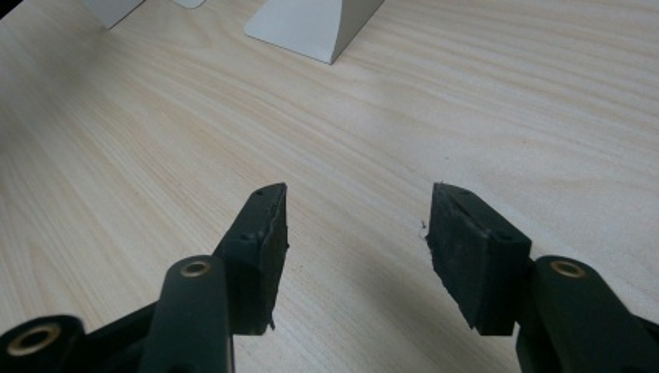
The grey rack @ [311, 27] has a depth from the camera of 21.6 cm.
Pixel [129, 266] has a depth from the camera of 17.9 cm.
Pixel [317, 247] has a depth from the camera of 15.3 cm.
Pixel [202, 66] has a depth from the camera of 23.3 cm.
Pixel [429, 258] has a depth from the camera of 13.8 cm.
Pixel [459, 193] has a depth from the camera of 9.0 cm.
